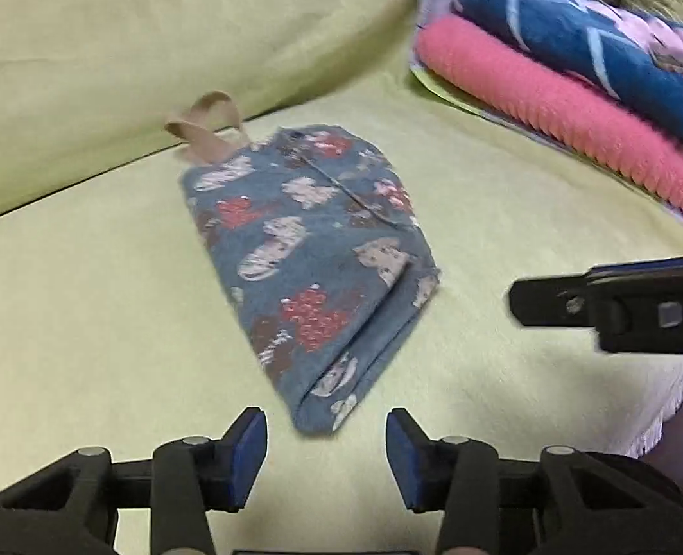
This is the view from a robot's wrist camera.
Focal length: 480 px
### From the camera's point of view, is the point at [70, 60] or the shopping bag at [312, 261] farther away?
the point at [70, 60]

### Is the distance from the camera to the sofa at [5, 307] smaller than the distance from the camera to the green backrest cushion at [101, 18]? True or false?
true

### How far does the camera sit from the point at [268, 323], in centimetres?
28 centimetres

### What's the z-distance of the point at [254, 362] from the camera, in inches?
12 inches

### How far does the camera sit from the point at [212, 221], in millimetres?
373 millimetres

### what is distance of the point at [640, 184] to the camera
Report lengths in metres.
0.49 metres

